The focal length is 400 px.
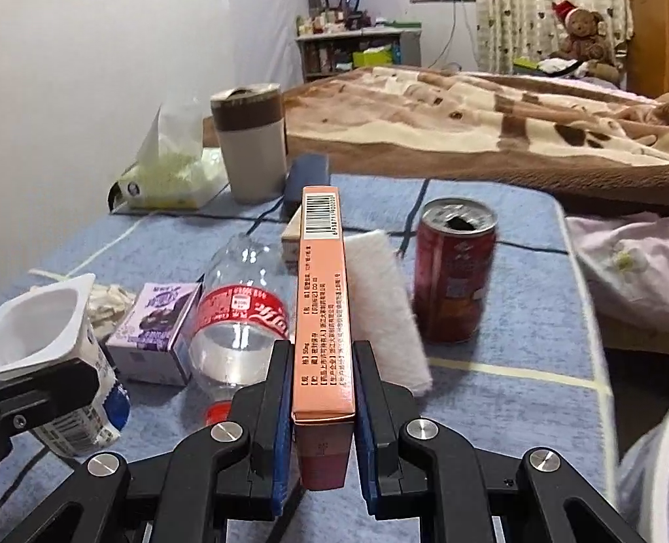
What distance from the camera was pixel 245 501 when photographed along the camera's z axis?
0.065 metres

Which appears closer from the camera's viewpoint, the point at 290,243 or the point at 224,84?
the point at 290,243

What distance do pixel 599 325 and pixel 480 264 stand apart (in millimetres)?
415

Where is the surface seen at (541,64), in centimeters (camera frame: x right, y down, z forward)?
(122.9, -118.7, 189.8)

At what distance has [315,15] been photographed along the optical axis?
232.6cm

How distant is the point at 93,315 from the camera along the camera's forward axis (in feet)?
0.820

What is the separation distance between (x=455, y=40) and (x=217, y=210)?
2510 mm

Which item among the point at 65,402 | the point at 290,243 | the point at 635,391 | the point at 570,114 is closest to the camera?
the point at 65,402

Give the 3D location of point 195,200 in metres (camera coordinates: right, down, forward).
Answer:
(-0.171, -0.087, 0.471)

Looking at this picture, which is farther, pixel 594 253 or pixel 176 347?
pixel 594 253

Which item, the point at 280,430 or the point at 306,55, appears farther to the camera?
the point at 306,55

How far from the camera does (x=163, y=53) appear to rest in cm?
142.6

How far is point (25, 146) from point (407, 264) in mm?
1333

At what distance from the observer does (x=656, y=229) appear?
446 mm

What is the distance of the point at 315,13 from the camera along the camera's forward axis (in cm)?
232.8

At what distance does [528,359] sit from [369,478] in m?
0.199

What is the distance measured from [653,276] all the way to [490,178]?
10.99 inches

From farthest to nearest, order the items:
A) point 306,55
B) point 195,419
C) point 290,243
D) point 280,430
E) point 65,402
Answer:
1. point 306,55
2. point 290,243
3. point 195,419
4. point 65,402
5. point 280,430

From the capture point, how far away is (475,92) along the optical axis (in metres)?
1.088

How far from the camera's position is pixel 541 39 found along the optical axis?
1.981 meters

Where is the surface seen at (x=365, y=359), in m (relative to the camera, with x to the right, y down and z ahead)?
(0.009, 0.024, 0.107)

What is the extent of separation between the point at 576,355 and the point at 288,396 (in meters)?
0.217

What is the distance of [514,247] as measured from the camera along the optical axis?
336 millimetres
